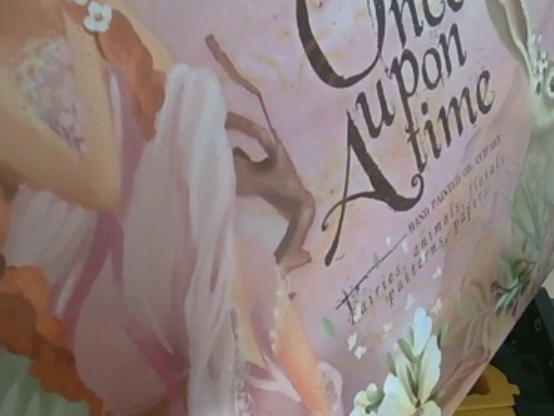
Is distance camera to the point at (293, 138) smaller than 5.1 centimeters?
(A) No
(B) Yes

(A) No

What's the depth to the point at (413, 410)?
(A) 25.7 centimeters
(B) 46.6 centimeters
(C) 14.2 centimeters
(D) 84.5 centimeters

(C) 14.2 centimeters

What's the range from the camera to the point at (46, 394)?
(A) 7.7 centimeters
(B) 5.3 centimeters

(A) 7.7 centimeters

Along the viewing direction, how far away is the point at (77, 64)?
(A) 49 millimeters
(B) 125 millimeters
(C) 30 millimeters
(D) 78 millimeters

(D) 78 millimeters

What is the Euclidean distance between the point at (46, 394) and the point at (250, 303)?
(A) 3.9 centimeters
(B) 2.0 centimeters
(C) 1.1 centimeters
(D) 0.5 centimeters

(A) 3.9 centimeters

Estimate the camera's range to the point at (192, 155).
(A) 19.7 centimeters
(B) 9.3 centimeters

(B) 9.3 centimeters

